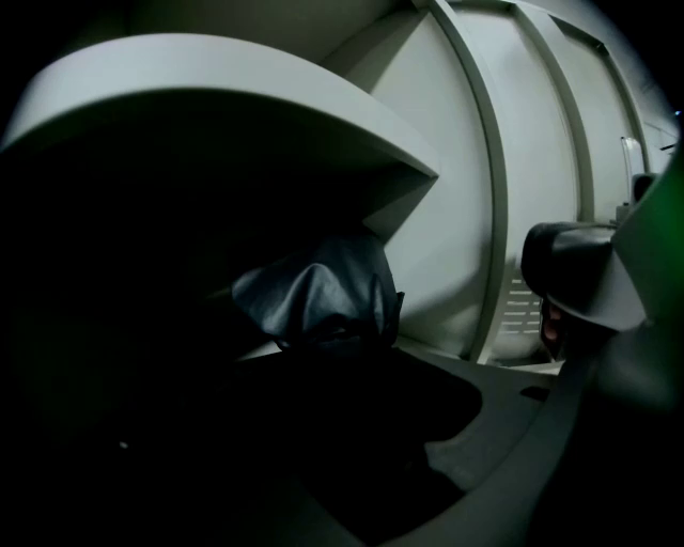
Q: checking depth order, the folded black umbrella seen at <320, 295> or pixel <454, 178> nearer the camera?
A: the folded black umbrella seen at <320, 295>
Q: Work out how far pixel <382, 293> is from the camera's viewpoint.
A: 106 millimetres
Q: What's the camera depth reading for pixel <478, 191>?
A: 104 millimetres
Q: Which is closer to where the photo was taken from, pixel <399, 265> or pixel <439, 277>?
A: pixel <439, 277>
